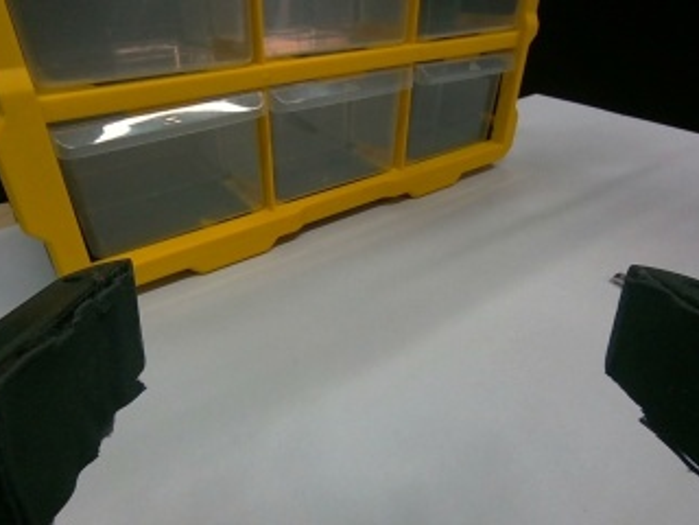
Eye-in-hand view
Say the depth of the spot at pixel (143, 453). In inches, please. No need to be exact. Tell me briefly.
8 inches.
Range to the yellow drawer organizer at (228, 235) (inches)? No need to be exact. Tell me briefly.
12 inches from the camera.
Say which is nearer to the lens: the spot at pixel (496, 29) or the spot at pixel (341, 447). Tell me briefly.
Closer: the spot at pixel (341, 447)
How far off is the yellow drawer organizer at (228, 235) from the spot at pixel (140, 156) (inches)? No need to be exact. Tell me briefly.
roughly 3 inches
